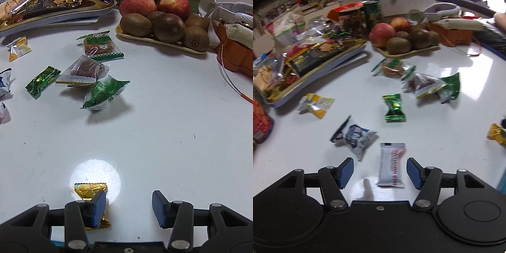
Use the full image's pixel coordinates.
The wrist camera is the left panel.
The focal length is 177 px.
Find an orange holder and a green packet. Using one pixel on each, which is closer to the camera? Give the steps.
Orange holder: at (250, 60), depth ≈ 25.4 cm
Green packet: at (104, 93), depth ≈ 20.4 cm
Comparison: 20.4 < 25.4
Closer to the camera: green packet
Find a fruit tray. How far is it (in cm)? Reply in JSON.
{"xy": [156, 41], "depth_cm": 28.4}
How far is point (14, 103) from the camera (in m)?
0.231
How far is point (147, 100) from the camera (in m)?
0.242
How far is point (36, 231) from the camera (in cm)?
5.8
